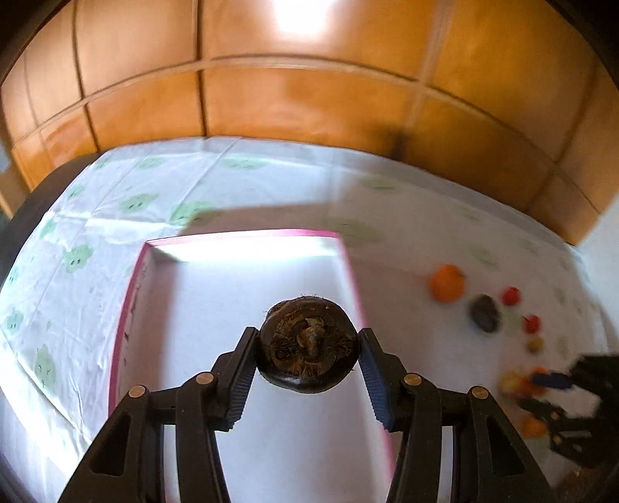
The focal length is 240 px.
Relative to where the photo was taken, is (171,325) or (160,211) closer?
(171,325)

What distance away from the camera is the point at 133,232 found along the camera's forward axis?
229mm

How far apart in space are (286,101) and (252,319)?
1.185ft

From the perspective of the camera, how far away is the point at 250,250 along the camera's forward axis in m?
0.21

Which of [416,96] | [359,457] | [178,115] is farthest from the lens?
[178,115]

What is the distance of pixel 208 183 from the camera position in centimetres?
28.4

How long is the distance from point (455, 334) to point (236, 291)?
21.5 cm

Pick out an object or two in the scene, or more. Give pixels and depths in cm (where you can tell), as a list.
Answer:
- pink-rimmed box (248, 279): 20.6 cm
- dark brown water chestnut (308, 345)

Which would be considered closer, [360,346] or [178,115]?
[360,346]

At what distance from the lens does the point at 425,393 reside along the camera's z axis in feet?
0.21

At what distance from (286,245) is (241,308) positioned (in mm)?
69

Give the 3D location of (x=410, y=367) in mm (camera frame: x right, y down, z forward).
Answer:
(87, 83, 176)

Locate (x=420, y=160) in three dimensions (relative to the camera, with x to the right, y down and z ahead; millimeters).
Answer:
(215, -209, 383)

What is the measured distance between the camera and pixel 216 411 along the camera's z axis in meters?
0.06

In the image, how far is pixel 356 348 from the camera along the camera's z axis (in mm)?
102

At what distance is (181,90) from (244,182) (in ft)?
0.91

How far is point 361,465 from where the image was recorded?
125mm

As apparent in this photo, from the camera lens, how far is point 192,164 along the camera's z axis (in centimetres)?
31.4
